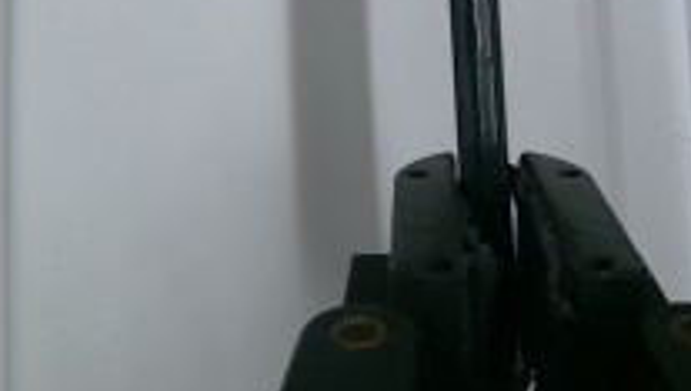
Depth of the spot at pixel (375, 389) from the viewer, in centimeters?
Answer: 6.2cm.
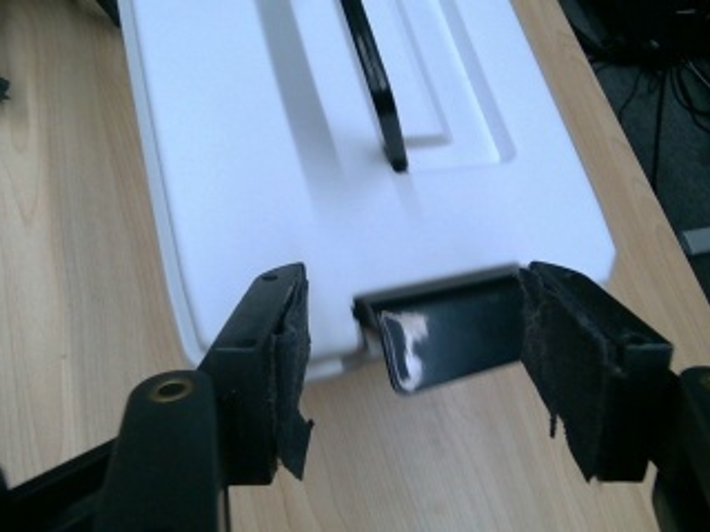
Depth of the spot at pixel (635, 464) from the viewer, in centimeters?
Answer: 7.2cm.
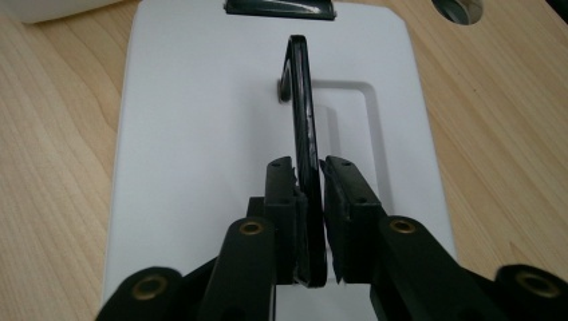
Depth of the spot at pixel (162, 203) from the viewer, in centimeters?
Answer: 14.1cm.
